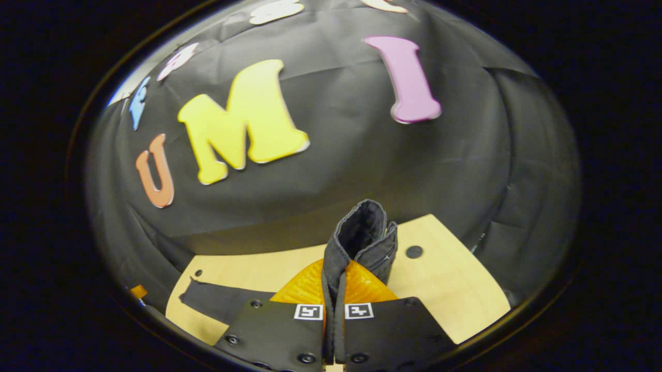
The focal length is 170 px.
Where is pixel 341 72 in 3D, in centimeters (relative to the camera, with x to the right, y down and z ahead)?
(2.1, -32.2, 30.2)

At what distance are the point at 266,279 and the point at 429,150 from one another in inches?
26.77

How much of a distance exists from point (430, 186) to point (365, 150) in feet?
0.867

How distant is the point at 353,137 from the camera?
37.0 cm

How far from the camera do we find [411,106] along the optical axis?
34.1 centimetres

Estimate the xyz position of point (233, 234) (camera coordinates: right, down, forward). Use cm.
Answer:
(-35.0, 17.9, 49.4)

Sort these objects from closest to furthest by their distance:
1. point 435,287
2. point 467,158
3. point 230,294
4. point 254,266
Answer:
point 435,287 < point 230,294 < point 467,158 < point 254,266

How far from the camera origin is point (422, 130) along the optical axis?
1.231 feet

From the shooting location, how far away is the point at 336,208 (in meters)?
0.469

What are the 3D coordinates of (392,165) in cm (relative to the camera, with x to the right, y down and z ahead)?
(16.0, -7.7, 41.7)

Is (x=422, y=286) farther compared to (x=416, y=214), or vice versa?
(x=416, y=214)

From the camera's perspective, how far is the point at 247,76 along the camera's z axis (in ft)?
0.938

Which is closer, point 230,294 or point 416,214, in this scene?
point 230,294

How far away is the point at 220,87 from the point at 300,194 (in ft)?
1.399

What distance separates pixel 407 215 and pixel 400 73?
19.94 inches

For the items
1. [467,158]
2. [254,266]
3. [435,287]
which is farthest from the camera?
[254,266]

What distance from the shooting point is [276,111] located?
0.336m

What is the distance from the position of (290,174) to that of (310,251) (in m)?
0.319

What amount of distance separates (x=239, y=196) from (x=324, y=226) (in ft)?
0.906

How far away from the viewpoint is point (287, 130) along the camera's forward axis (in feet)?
1.171

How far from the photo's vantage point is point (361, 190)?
445 mm

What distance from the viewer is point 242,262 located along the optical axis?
52.8cm

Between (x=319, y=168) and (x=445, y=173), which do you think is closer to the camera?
(x=319, y=168)
